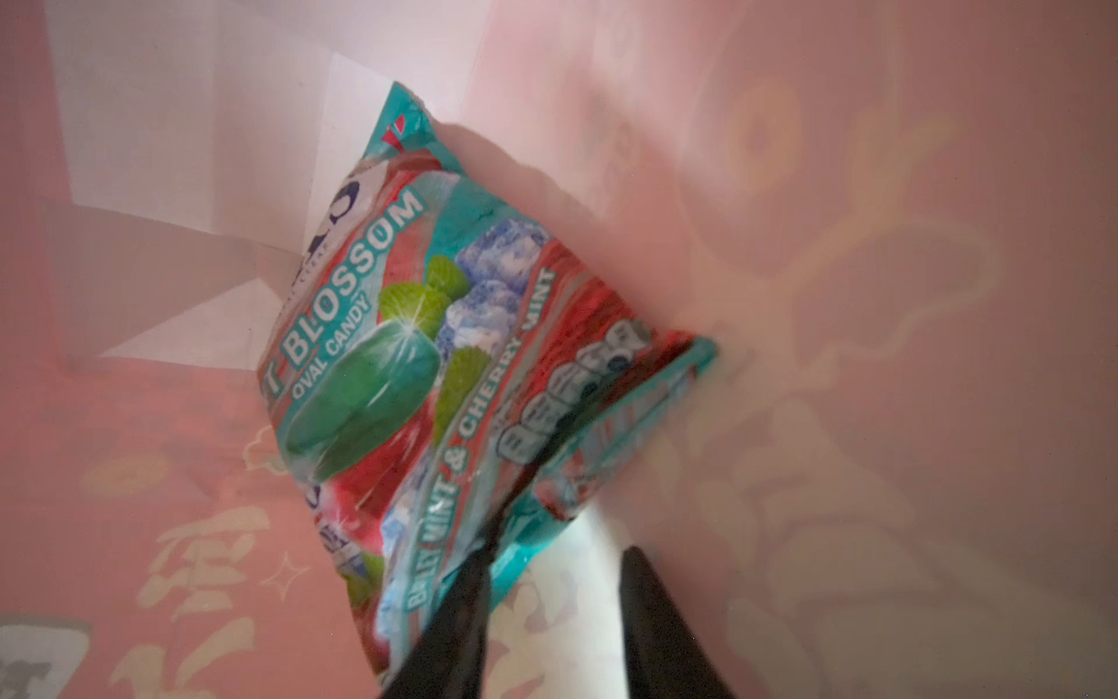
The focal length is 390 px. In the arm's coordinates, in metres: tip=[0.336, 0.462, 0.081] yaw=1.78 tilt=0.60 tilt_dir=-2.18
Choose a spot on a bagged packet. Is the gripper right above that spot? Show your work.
Bagged packet: pixel (467, 380)
Going straight down, the gripper lands at: (581, 530)
Offset right in the image ≈ -0.023 m
Offset up in the image ≈ 0.042 m
Image right, in the arm's axes = (cos(yaw), sin(yaw)) = (cos(1.78), sin(1.78)) = (-0.208, 0.978)
Image up, in the arm's axes = (-sin(yaw), cos(yaw)) = (-0.978, -0.208)
Move = offset right × image right + offset up × image up = -0.023 × (-0.208, 0.978) + 0.042 × (-0.978, -0.208) = (-0.036, -0.031) m
New position = tip + move = (0.336, 0.462) + (-0.036, -0.031) = (0.300, 0.431) m
Distance to move = √((-0.036)² + (-0.031)²) = 0.048 m
Lined up (within 0.02 m)? 0.048 ≥ 0.02, so no
